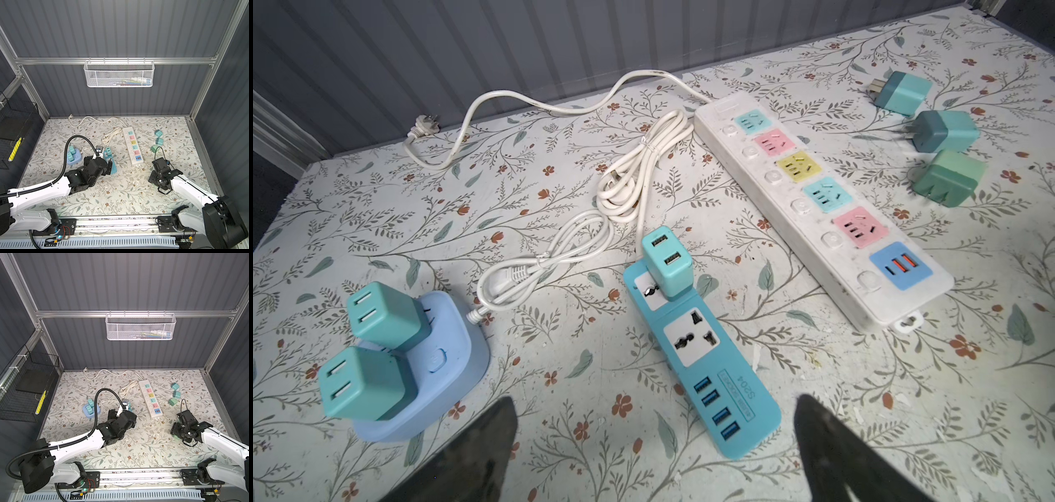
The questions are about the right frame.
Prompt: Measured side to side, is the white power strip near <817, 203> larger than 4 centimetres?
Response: Yes

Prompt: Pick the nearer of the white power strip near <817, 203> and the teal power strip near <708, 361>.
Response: The teal power strip

